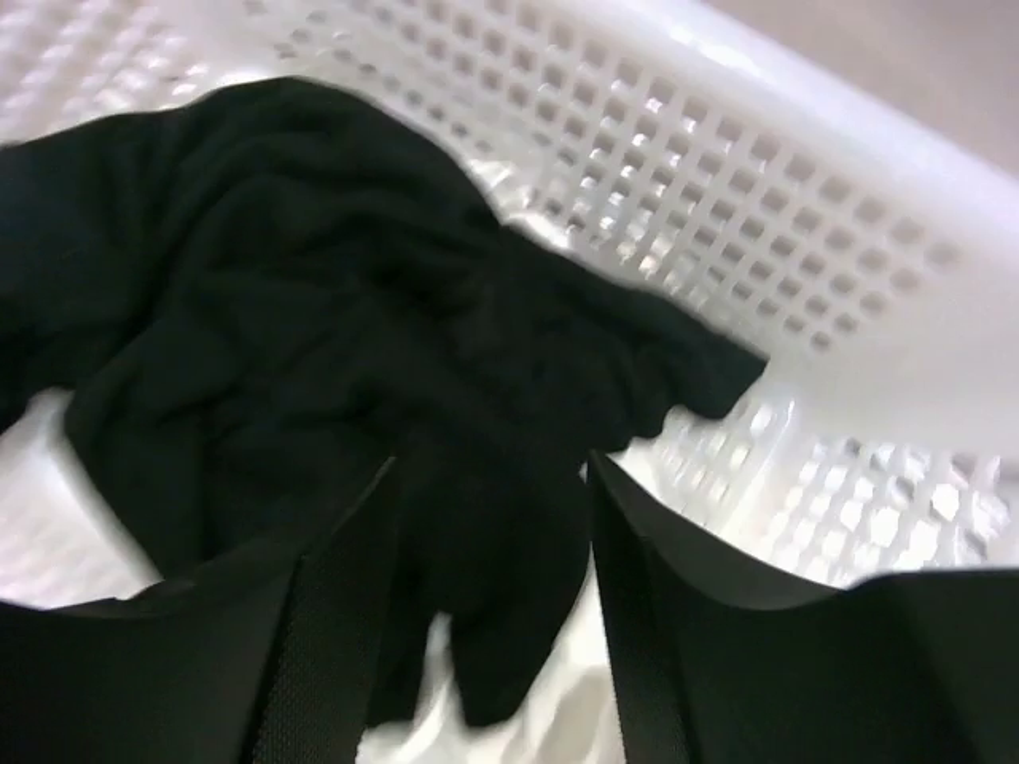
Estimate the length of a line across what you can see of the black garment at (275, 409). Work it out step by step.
Real size ≈ 16.0 cm
Endpoints: (162, 570), (452, 161)
Size in pixels = √((452 − 162)² + (570 − 161)²) = 501 px
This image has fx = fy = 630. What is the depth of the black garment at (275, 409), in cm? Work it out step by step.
Distance from the camera = focal length × real size / size in pixels = 630 × 16.0 / 501 = 20.1 cm
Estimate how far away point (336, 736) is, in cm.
10.0
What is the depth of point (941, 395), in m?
0.197
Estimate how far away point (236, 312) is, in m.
0.207
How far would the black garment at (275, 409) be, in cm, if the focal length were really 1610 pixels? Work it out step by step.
Distance from the camera = focal length × real size / size in pixels = 1610 × 16.0 / 501 = 51.4 cm
